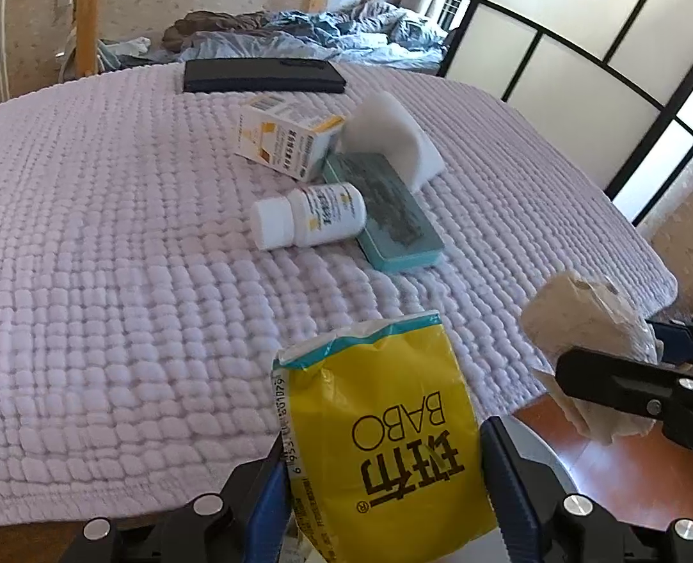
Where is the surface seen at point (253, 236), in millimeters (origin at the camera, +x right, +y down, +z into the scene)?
(-50, -25, 206)

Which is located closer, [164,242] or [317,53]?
[164,242]

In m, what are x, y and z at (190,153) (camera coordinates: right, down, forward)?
(-0.114, -0.095, 0.259)

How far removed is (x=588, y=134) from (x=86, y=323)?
137.6 cm

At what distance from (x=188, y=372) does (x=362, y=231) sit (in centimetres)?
12.1

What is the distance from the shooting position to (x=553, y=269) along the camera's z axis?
0.263 meters

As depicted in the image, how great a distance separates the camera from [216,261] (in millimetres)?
199

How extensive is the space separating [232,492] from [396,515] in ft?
0.143

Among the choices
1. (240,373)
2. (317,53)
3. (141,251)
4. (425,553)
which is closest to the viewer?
(425,553)

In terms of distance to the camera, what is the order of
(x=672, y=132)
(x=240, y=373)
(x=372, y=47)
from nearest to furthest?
(x=240, y=373), (x=672, y=132), (x=372, y=47)

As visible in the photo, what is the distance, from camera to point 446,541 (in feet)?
0.290

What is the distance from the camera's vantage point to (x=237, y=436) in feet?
0.468

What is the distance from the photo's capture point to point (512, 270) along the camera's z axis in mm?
250

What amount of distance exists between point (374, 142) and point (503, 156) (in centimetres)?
18.7

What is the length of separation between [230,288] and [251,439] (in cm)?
7.7

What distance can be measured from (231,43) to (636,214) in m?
1.891

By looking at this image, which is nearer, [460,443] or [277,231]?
[460,443]

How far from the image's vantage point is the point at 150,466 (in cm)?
12.5

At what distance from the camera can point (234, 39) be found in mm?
1453

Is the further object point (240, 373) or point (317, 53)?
point (317, 53)

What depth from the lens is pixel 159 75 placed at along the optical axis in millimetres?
348

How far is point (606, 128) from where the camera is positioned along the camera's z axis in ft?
3.276

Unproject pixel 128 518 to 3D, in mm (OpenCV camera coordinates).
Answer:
(-85, 83, 110)
